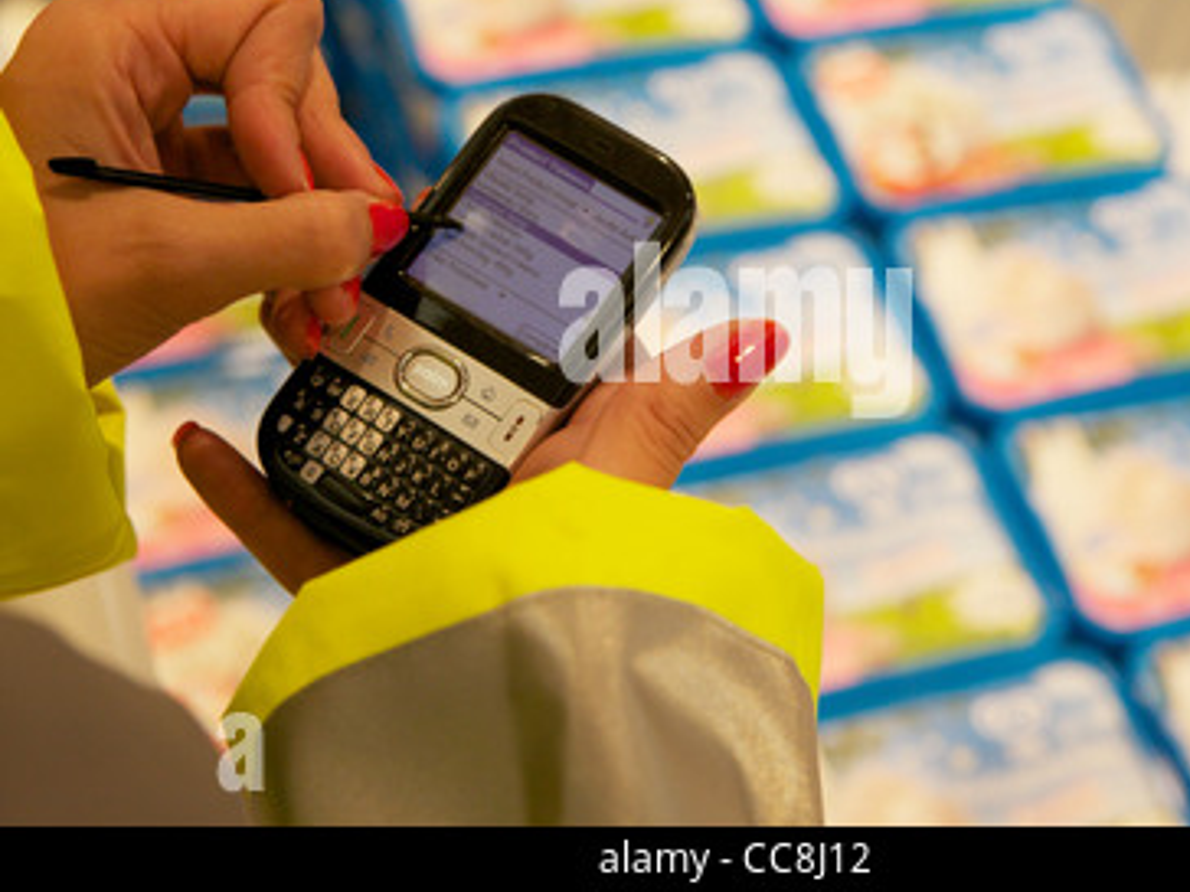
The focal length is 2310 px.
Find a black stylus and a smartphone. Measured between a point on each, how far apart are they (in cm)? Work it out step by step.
Black stylus: at (201, 187), depth ≈ 46.0 cm
Smartphone: at (478, 325), depth ≈ 50.5 cm
Gap across the image ≈ 5.7 cm
Depth gap = 50.5 − 46.0 = 4.5 cm
Distance = √(gap across the image² + depth gap²) = √(5.7² + 4.5²) = 7.3 cm
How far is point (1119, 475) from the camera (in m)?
0.72
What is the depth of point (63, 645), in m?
0.53
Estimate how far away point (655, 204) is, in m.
0.51
